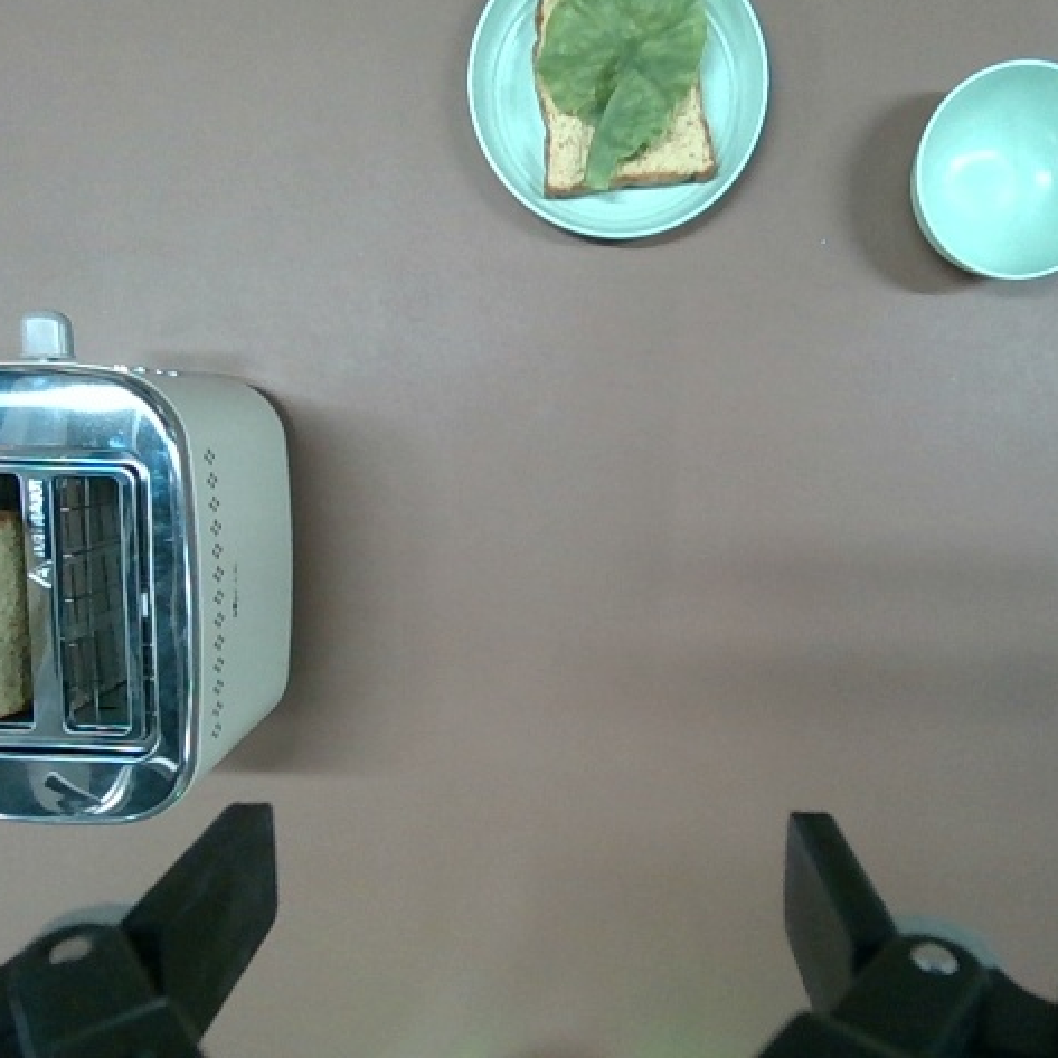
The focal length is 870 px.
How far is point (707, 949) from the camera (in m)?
0.675
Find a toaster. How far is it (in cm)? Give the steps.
Position in the image: (144, 477)
Edge pixels: (96, 365), (96, 822)
Size in pixels = 822 - 365 = 457 px
Physical size ≈ 25.1 cm
Distance = focal length × physical size / size in pixels = 870 × 25.1 / 457 = 47.8 cm
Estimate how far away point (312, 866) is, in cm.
66.4
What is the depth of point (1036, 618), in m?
0.641
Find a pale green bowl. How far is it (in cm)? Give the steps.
Position in the image: (1018, 168)
Edge pixels: (1019, 61), (1019, 278)
Size in pixels = 278 - 61 = 217 px
Physical size ≈ 13.5 cm
Distance = focal length × physical size / size in pixels = 870 × 13.5 / 217 = 54.1 cm
